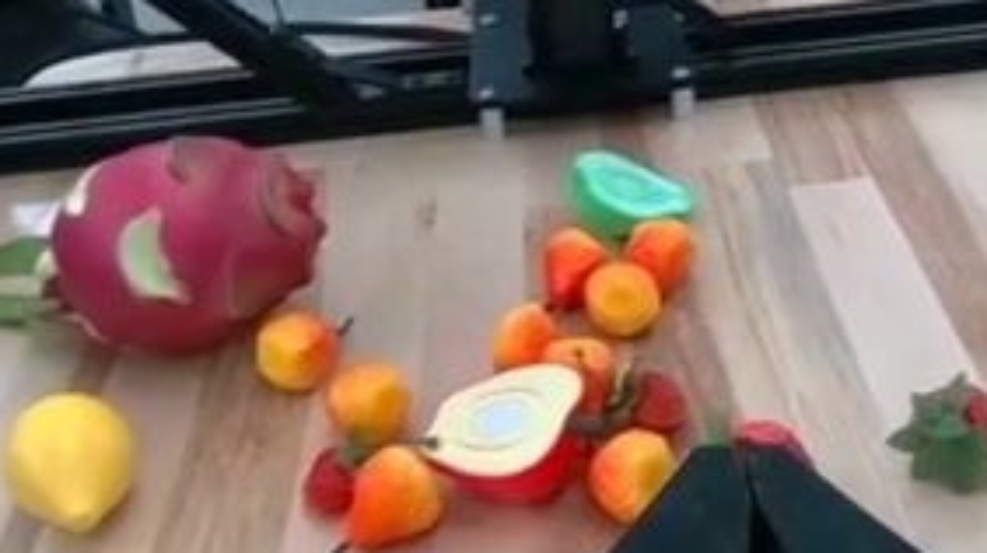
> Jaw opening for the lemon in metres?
0.044 m.
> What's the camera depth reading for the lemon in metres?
0.392 m.
